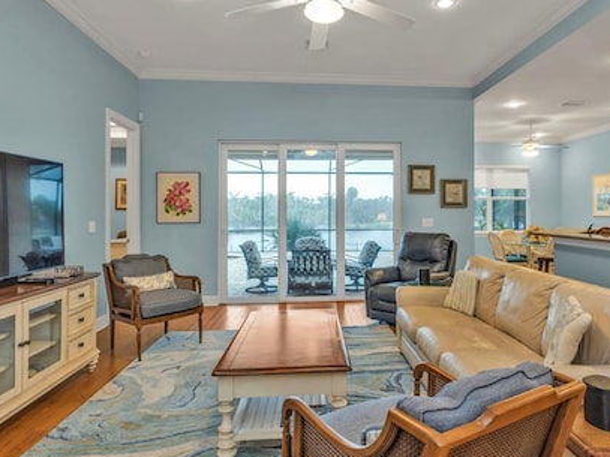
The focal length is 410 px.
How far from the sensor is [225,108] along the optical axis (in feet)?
17.9

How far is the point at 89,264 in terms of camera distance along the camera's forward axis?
4282 millimetres

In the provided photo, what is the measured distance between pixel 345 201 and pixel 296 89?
1.64 m

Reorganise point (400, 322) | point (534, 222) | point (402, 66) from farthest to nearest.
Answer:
1. point (534, 222)
2. point (402, 66)
3. point (400, 322)

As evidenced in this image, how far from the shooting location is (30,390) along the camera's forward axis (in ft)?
8.97

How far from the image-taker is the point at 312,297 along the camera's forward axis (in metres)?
5.68

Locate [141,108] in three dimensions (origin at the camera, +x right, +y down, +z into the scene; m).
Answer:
(-2.05, -1.55, 5.44)

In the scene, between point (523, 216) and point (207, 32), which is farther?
point (523, 216)

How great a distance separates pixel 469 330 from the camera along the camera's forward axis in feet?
8.98

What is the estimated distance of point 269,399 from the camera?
257 cm

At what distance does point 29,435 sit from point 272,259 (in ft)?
11.2

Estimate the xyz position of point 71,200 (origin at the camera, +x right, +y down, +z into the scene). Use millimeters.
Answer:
(-2098, -271, 3974)

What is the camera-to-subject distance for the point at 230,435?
2126mm

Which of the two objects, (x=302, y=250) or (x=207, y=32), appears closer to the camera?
(x=207, y=32)

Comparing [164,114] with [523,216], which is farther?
[523,216]

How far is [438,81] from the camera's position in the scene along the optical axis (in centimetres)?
540

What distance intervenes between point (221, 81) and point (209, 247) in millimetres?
2175

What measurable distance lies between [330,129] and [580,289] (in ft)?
12.7

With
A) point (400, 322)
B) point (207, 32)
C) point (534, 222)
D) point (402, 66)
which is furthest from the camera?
point (534, 222)

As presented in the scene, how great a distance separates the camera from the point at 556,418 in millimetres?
1118

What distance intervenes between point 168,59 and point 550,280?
15.1ft

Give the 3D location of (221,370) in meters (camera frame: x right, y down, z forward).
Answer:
(-0.40, 0.70, 2.12)

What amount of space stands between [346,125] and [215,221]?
2171 mm
